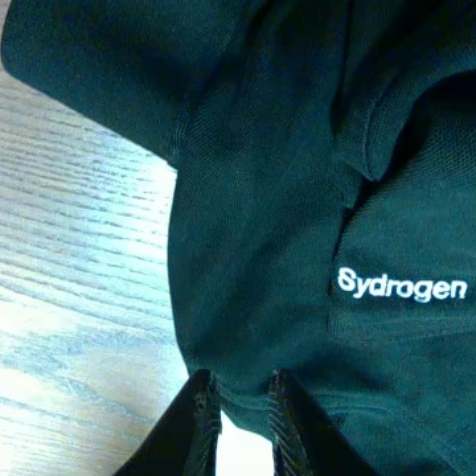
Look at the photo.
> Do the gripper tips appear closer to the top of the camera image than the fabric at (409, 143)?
no
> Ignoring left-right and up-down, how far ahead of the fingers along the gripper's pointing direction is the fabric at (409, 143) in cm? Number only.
5.3
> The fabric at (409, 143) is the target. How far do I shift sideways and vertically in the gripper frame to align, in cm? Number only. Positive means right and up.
[4.9, 4.2]
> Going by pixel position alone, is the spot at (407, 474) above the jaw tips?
no
